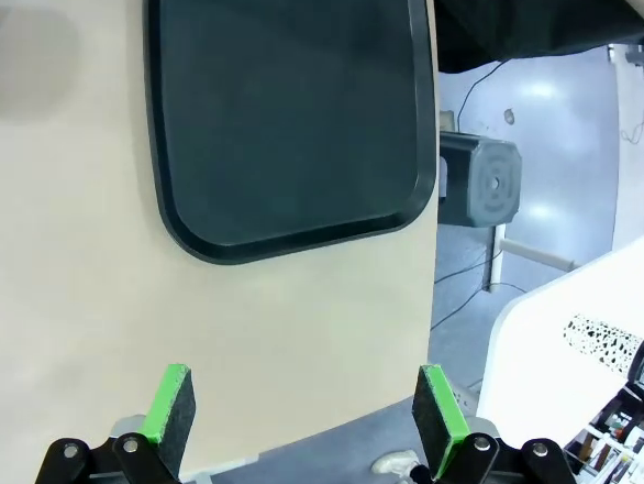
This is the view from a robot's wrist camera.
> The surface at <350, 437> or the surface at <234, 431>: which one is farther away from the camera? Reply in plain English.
the surface at <350, 437>
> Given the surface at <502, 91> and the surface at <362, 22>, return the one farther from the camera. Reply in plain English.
The surface at <502, 91> lies farther out.
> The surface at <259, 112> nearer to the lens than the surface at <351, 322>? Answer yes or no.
Yes.
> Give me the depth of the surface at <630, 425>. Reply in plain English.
It's roughly 2.495 meters from the lens.
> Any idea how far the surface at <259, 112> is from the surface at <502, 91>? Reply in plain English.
About 1.676 meters apart.
